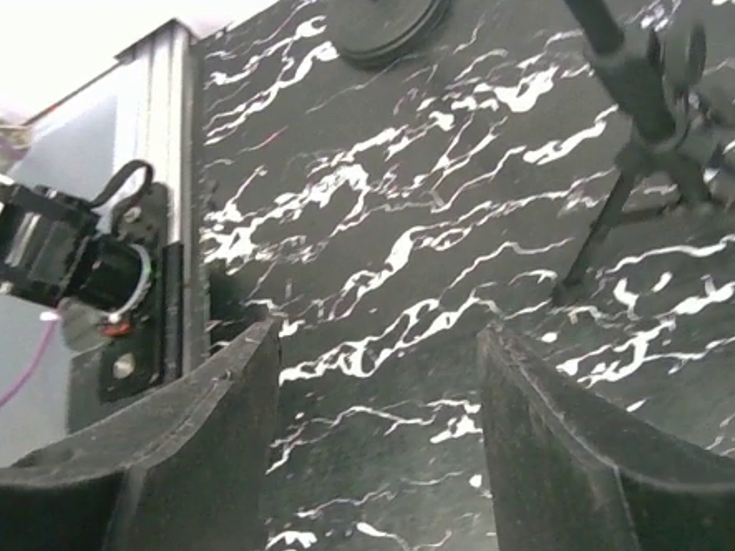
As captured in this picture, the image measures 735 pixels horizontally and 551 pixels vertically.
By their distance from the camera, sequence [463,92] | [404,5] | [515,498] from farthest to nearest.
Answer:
[404,5], [463,92], [515,498]

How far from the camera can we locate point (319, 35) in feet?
1.887

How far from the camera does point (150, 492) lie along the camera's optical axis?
68 mm

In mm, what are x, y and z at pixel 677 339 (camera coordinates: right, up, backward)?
(162, -33, -336)

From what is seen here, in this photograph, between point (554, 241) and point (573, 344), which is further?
point (554, 241)

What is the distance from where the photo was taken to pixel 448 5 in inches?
19.93

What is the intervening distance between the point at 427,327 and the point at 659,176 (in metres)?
0.166

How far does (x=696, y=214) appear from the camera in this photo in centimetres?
35.3

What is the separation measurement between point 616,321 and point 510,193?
110 mm

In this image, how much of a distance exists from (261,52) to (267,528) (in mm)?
421

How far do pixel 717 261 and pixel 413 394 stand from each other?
0.189 meters

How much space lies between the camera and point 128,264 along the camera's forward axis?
1.761 feet

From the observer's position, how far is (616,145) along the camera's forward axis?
1.282 feet

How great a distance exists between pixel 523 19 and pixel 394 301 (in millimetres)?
226

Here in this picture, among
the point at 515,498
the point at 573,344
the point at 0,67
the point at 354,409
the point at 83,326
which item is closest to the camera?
the point at 515,498

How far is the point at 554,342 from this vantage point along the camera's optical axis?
37.0 cm

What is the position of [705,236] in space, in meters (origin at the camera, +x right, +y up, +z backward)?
(0.184, 0.021, -0.346)

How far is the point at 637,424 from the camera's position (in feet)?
0.292

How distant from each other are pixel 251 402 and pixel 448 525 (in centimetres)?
28.4

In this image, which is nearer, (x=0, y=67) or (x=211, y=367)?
(x=211, y=367)

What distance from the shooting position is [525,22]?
1.513 ft

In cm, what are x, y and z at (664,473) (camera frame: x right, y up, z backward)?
(3.0, -2.0, -6.5)

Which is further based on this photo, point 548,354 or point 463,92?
point 463,92
